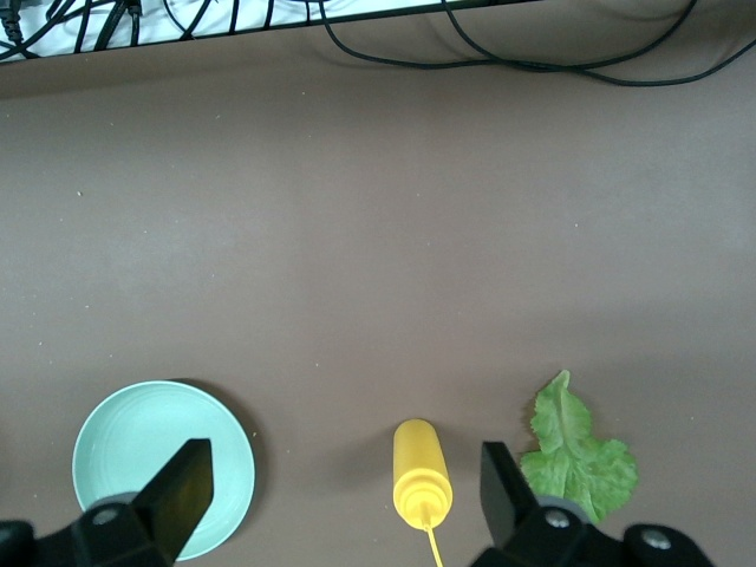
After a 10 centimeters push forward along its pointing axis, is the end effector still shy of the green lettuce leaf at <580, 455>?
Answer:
Yes.
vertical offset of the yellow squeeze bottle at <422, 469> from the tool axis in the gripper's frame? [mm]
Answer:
It's 112 millimeters down in the gripper's frame.
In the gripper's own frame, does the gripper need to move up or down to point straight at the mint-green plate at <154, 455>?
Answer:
You'd move down.
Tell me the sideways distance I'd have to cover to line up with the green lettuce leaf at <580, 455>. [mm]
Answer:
Looks like 226 millimeters right.
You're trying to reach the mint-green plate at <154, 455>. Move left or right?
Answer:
Left.
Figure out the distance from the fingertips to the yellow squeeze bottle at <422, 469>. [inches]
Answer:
9.0 inches.
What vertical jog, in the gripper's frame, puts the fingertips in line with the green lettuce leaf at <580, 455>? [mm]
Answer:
It's 157 millimeters down in the gripper's frame.
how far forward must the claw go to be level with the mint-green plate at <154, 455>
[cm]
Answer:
Approximately 32.9 centimeters.
